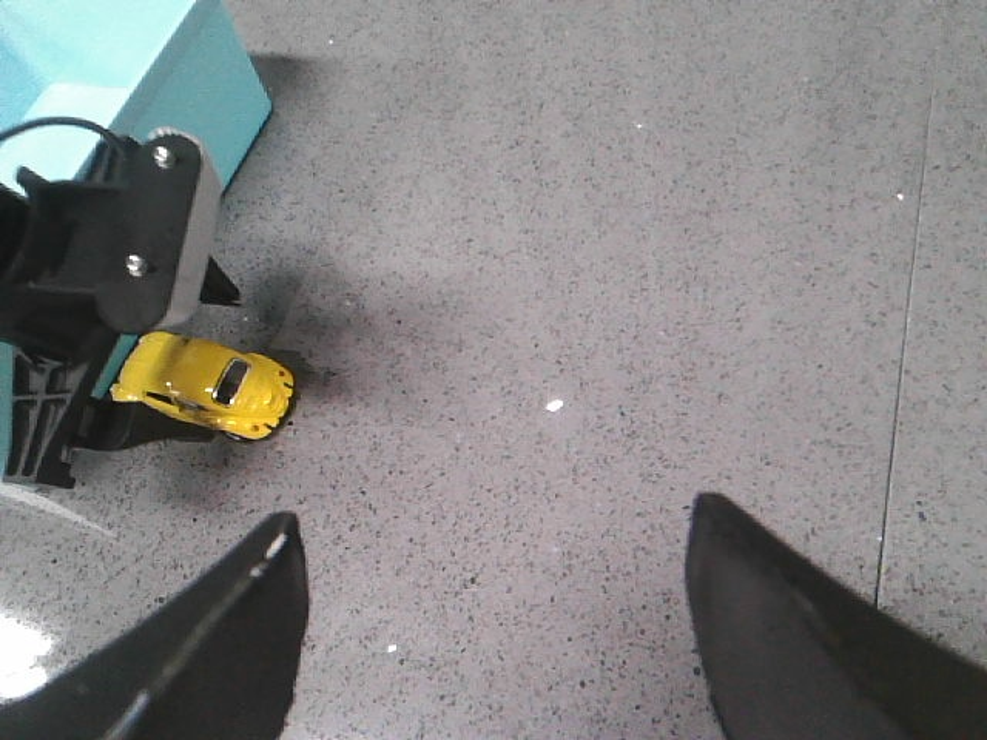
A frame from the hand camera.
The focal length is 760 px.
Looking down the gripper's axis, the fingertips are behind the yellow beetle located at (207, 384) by 0.265 metres.
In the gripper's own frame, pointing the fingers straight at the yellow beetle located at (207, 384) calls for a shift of 0.151 metres to the left and 0.083 metres down.
